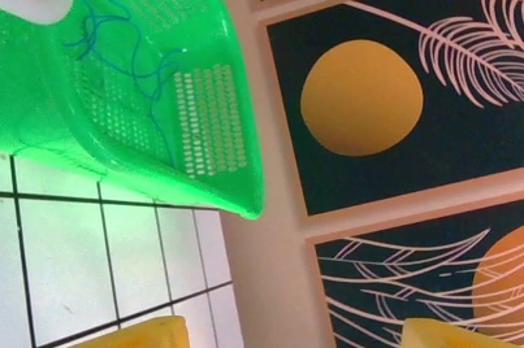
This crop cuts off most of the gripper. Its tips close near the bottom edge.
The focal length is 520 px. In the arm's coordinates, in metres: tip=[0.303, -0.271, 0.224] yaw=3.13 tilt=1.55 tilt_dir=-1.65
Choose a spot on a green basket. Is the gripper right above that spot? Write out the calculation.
Green basket: pixel (51, 103)
Going straight down, the gripper lands: left of the picture
Gap right in the picture ≈ -0.004 m
Gap up in the picture ≈ 0.175 m
Picture right, in the arm's axes = (cos(yaw), sin(yaw)) = (cos(3.13), sin(3.13)) = (-1.000, 0.012)
Picture up, in the arm's axes = (-sin(yaw), cos(yaw)) = (-0.012, -1.000)
Move = gap right · picture right + gap up · picture up = -0.004 · (-1.000, 0.012) + 0.175 · (-0.012, -1.000) = (0.002, -0.175) m
Goal = tip + move = (0.303, -0.271) + (0.002, -0.175) = (0.305, -0.446) m
Distance to move = √(0.002² + (-0.175)²) = 0.175 m
Lined up (within 0.02 m)? 0.175 ≥ 0.02, so no
